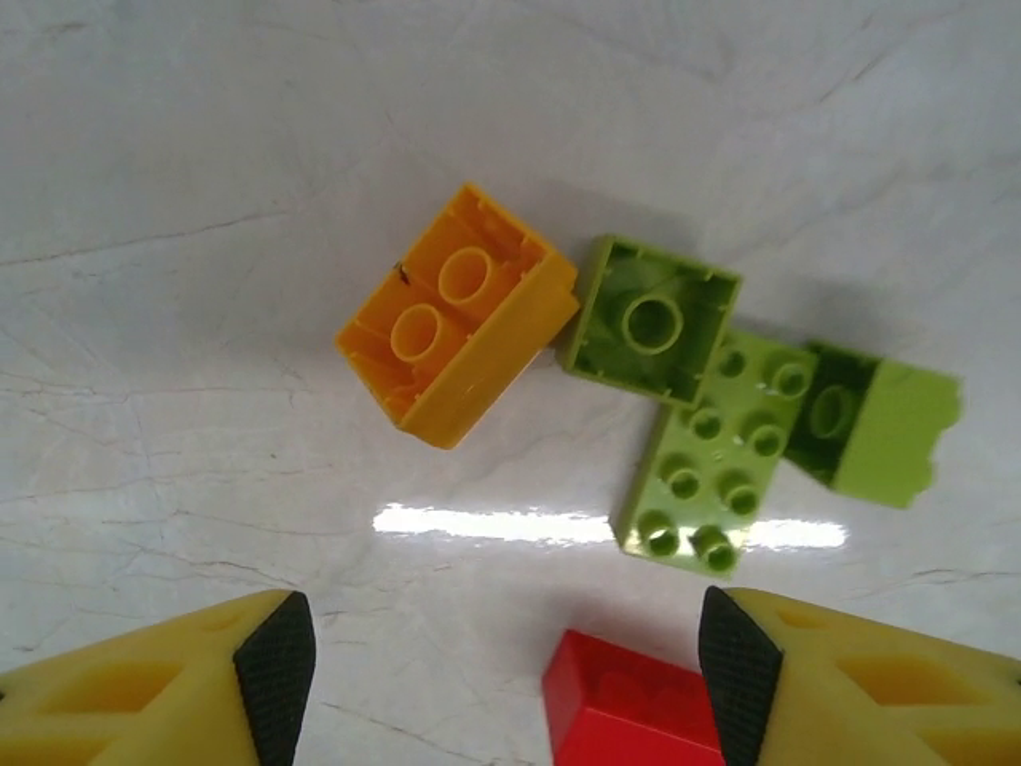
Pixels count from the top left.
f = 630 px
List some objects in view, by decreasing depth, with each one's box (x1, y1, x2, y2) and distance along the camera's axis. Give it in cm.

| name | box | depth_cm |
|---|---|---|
| green toy brick | [613, 330, 817, 576] | 15.4 |
| red toy brick | [542, 630, 724, 766] | 15.0 |
| green toy brick | [558, 236, 742, 404] | 14.3 |
| green toy brick | [785, 342, 960, 507] | 13.5 |
| orange toy brick | [337, 185, 579, 448] | 13.3 |

